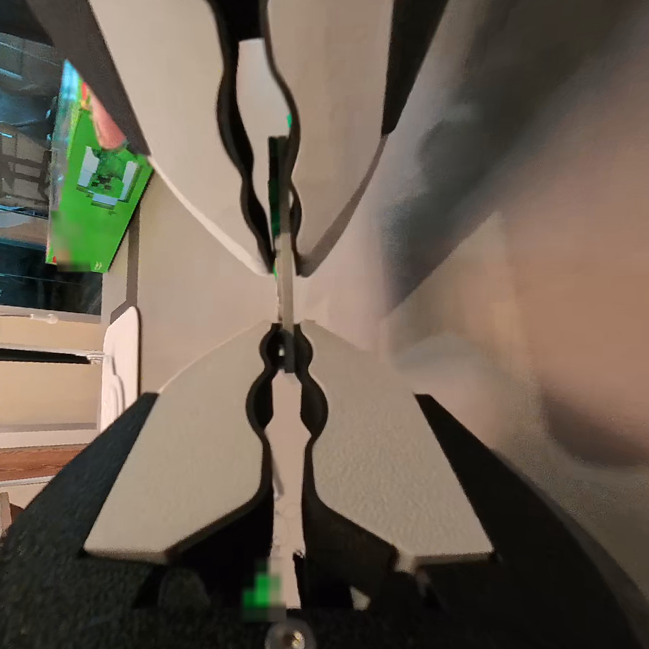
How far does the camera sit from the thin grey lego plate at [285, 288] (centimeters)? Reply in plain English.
Approximately 13.2cm.
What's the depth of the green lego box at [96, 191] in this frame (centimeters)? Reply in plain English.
43.0cm or so.
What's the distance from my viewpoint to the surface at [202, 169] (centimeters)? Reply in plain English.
11.6cm from the camera.
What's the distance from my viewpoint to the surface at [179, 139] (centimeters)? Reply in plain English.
11.1cm.
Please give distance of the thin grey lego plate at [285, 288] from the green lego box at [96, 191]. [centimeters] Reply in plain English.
Just about 39.7cm.
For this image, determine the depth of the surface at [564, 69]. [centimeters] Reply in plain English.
The camera is 12.6cm from the surface at [564, 69].
